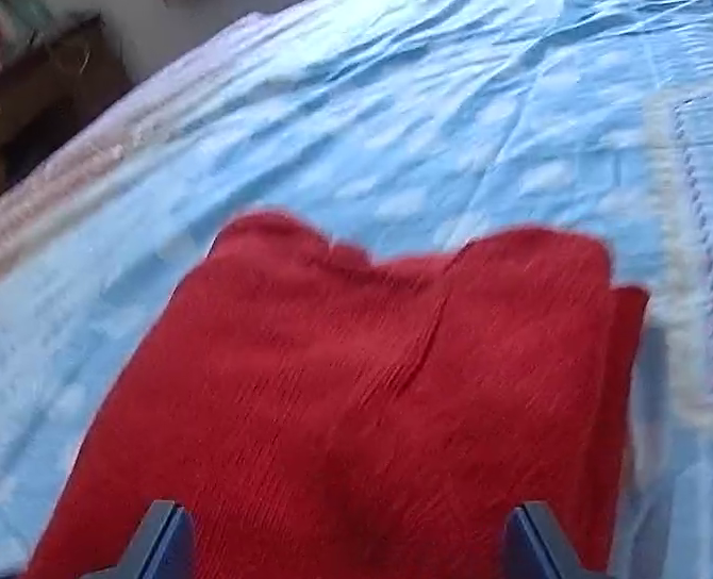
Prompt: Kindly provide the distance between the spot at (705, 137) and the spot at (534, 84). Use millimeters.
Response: 166

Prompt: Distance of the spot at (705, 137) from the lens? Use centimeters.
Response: 32

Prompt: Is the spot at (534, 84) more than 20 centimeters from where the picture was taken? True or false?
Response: true

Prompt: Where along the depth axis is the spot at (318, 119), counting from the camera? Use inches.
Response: 23

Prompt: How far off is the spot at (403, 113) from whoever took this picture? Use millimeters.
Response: 512

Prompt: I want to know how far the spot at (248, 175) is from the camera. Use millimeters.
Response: 526

